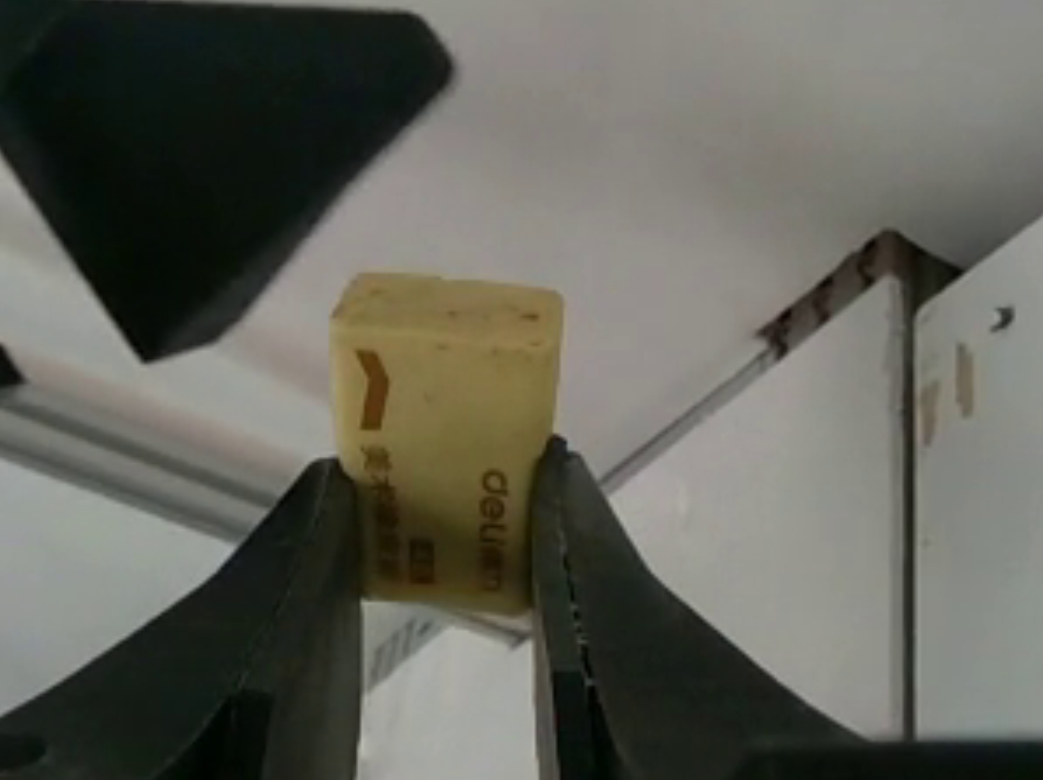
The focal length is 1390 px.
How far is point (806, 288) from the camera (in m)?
0.574
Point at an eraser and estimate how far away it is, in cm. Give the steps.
Position in the image: (446, 365)
Edge pixels: (419, 598), (452, 282)
Size in the image = sqrt((452 - 419)^2 + (598 - 282)^2) = 318 px
Actual size: about 3.2 cm
Distance from the camera = focal length * actual size / size in the image = 1390 * 3.2 / 318 = 14.0 cm
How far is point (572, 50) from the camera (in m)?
0.497
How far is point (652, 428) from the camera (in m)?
0.677
